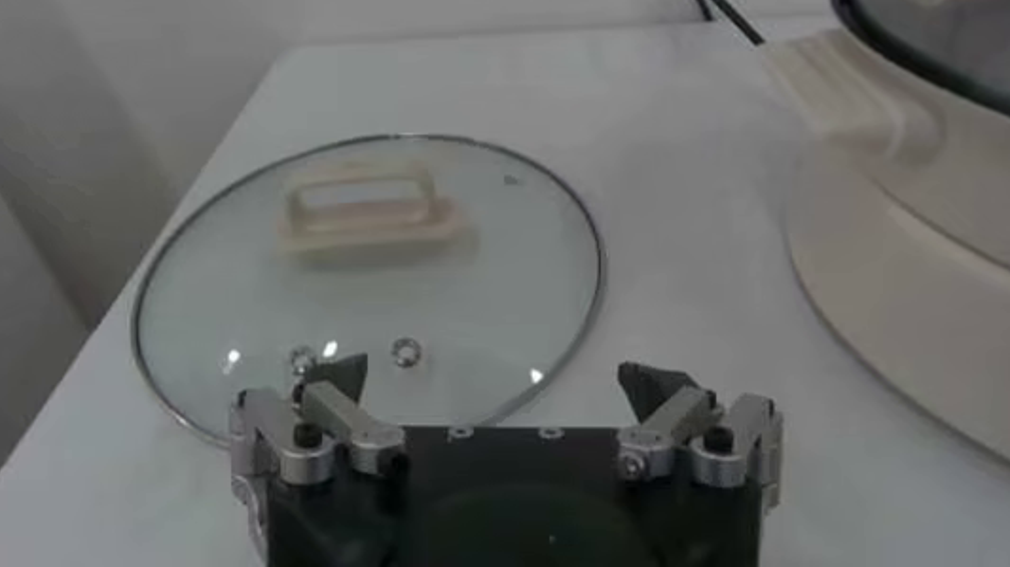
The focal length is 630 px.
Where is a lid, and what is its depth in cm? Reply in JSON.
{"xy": [396, 247], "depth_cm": 38.4}
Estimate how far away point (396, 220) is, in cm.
36.3
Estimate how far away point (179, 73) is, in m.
0.68
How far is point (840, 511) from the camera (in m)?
0.25
